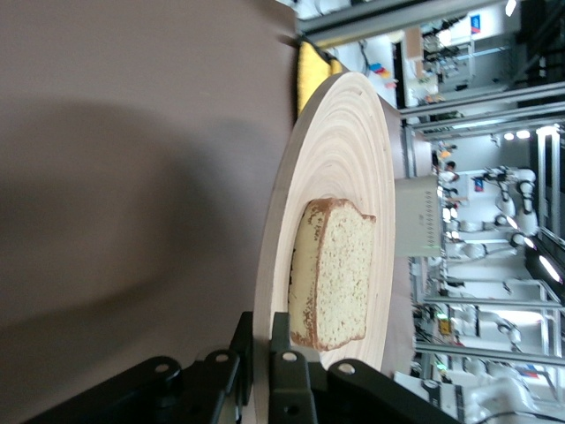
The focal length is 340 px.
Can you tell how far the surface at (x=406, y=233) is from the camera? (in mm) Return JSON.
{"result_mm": 1048}

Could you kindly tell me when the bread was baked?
Sorry, the photo can't show that.

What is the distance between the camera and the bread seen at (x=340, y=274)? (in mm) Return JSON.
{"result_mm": 237}

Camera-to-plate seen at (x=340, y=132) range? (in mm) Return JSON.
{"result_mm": 246}

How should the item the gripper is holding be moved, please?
Slowly, keeping it level.

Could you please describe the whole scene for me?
A black gripper is holding the edge of a round, pale wooden board with a piece of bread on it, above a plain brownish surface. The view is turned on its side, and the background shows a bright workspace with metal framing, overhead lights and white robot arms.

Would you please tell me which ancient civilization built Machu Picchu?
The Inca.

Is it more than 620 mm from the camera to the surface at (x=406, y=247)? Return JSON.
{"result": true}

